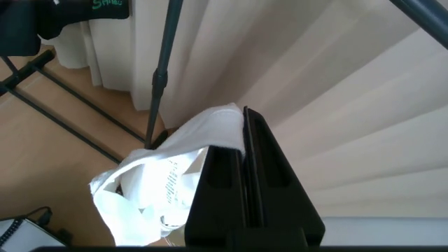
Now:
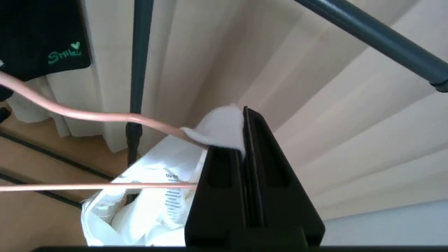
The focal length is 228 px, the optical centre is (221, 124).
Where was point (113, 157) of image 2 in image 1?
[136, 114]
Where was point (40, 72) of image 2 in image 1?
[84, 17]
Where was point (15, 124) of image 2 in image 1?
[57, 67]
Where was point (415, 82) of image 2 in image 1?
out of view
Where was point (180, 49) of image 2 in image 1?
[215, 12]
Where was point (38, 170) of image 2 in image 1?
[71, 112]
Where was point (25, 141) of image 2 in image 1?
[63, 83]
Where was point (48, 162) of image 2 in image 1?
[80, 106]
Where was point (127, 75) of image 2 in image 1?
[162, 34]
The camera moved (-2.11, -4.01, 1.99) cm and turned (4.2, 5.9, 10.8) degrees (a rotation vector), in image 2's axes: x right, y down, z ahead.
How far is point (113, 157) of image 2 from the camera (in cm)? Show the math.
Same point in image 1: (136, 114)
Lens distortion: small
Without the rotation = (136, 114) rotated by (-4.2, -5.9, -10.8) degrees = (109, 150)
Shift in y = 150 − 157 = -7 px, too small to triangulate
Depth by eye ≈ 122.7 cm
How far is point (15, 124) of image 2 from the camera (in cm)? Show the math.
Same point in image 1: (57, 67)
Lens distortion: small
Without the rotation = (57, 67) rotated by (-4.2, -5.9, -10.8) degrees = (14, 116)
Shift in y = 116 − 124 = -8 px, too small to triangulate
Depth by eye ≈ 114.0 cm
